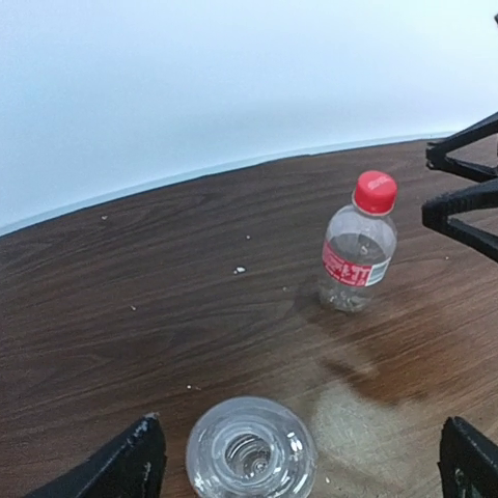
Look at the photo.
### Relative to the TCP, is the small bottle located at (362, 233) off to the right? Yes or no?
Yes

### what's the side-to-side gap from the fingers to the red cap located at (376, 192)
Something like 52mm right.

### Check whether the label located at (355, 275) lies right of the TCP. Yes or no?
Yes

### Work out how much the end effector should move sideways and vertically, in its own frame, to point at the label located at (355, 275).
The gripper should go 45mm right and 46mm down.

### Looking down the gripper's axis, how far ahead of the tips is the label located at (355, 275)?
199mm from the fingertips.

